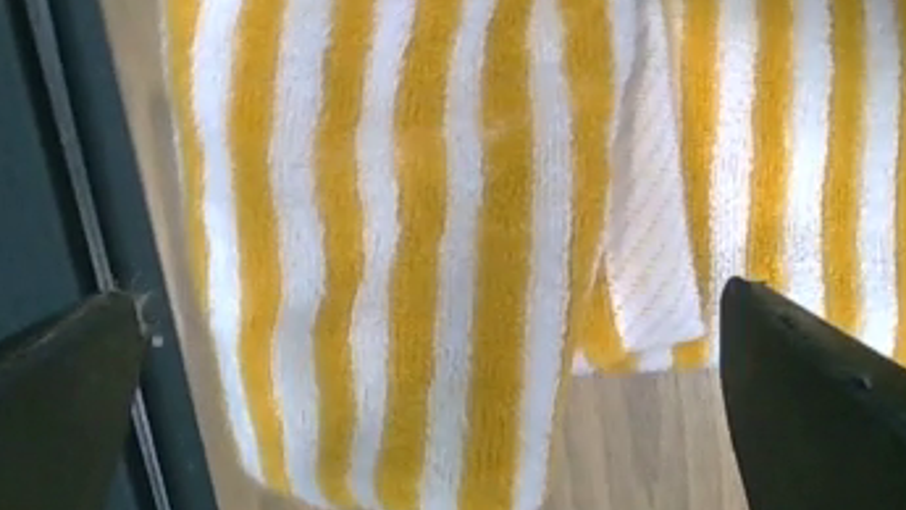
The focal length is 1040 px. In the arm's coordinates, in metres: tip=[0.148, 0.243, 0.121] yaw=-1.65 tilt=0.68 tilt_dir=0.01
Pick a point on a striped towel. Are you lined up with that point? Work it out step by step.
Striped towel: at (484, 166)
Spot straight below the gripper: (460, 205)
Gap right in the picture ≈ 0.004 m
Gap up in the picture ≈ 0.007 m
Picture right, in the arm's axes = (cos(yaw), sin(yaw)) = (cos(-1.65), sin(-1.65)) = (-0.079, -0.997)
Picture up, in the arm's axes = (-sin(yaw), cos(yaw)) = (0.997, -0.079)
Move = gap right × picture right + gap up × picture up = 0.004 × (-0.079, -0.997) + 0.007 × (0.997, -0.079) = (0.007, -0.005) m
New position = tip + move = (0.148, 0.243) + (0.007, -0.005) = (0.155, 0.238) m
Length of the move = √(0.007² + (-0.005)²) = 0.009 m
Lined up (within 0.02 m)? 0.009 < 0.02, so yes
